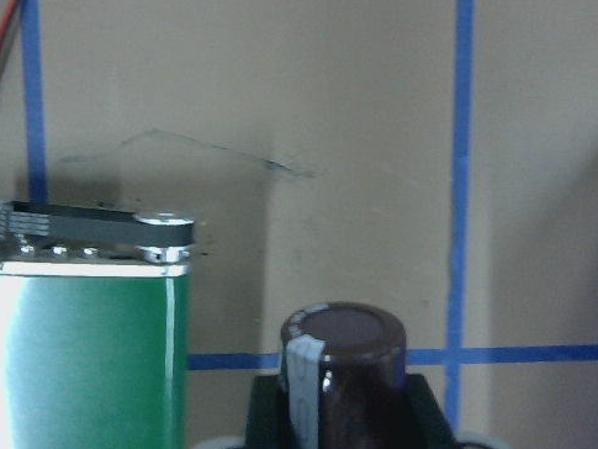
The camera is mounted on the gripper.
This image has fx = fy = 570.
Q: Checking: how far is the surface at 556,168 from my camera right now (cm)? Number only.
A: 32.4
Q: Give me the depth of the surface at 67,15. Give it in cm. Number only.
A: 29.8
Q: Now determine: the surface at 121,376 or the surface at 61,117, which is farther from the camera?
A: surface at 61,117
